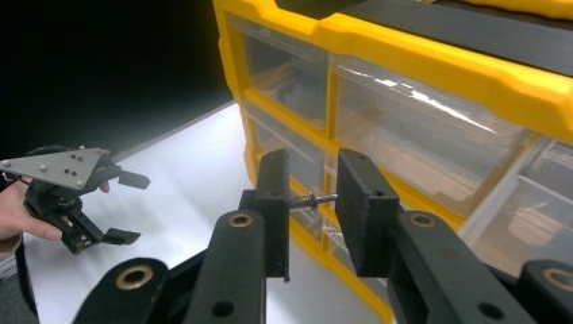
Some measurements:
depth of the spot at pixel [319, 72]
In centimetres, please. Round it. Spell it out. -> Twenty-two centimetres
depth of the spot at pixel [410, 191]
In centimetres, please. Round it. Spell it out. -> Twenty centimetres
depth of the spot at pixel [535, 131]
In centimetres, please. Round it. Spell it out. -> Twelve centimetres
depth of the spot at pixel [541, 39]
In centimetres, please. Round it. Spell it out. -> Fourteen centimetres
depth of the spot at pixel [427, 128]
In centimetres, please. Round it. Spell it out. -> Seventeen centimetres
depth of the spot at pixel [387, 254]
In centimetres, please. Round it. Spell it out. -> Eight centimetres
In this picture, how far from the camera is the spot at pixel [77, 41], in centimetres? Round it. Spell it out. -> Forty-six centimetres
